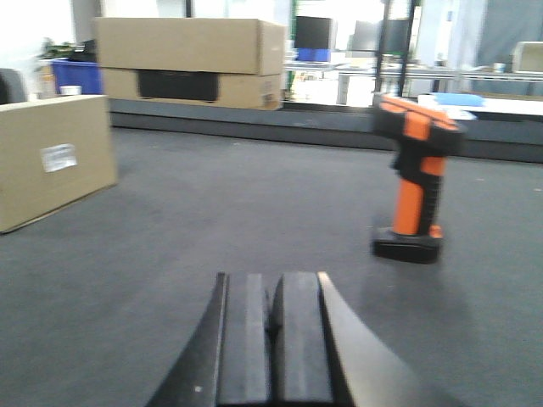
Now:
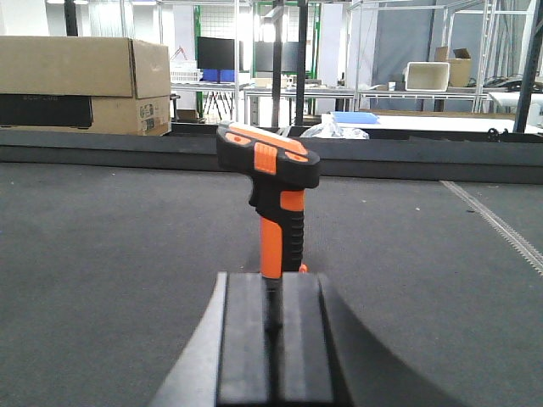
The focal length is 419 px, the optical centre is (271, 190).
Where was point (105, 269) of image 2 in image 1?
[251, 218]
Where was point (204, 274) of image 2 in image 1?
[335, 228]
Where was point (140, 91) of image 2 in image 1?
[262, 69]
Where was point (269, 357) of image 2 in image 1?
on the gripper
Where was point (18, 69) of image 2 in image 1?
[159, 48]
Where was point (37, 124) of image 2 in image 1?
[171, 97]
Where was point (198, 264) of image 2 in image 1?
[329, 221]
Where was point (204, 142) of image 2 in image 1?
[319, 117]
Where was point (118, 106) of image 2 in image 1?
[241, 82]
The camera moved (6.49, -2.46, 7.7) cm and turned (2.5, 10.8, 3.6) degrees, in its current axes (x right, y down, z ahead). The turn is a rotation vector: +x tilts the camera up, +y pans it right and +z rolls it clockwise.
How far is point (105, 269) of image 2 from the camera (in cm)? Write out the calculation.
In image 1: (251, 218)
Lens distortion: small
Without the rotation = (251, 218) rotated by (-2.5, -10.8, -3.6) degrees = (172, 241)
Parallax in x = 172 - 105 = 67 px
Pixels from centre = 172 - 271 = -99 px
Depth = (focal length · move right - pixels from centre · move ahead) / parallax = (419 · 6.49 - (-99) · 7.7) / 67 = (2719.31 - (-762.3)) / 67 = 3481.61 / 67 = 52.0 cm
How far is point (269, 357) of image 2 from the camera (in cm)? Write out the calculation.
In image 1: it moves with the camera, so can't triangulate
Depth by eye ≈ 11.1 cm
